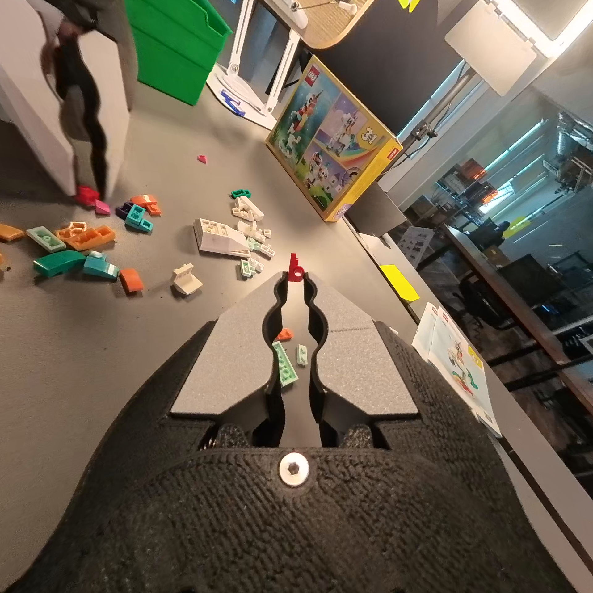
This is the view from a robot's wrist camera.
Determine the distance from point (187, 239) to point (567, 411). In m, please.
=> Approximately 2.497 m.
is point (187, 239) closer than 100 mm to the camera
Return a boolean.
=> False
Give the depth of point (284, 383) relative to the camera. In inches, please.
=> Somewhere near 7.0 in.
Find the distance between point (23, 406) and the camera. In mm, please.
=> It's 102 mm away.
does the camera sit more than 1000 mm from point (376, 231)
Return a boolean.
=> False
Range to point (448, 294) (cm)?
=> Depth: 357.4 cm.
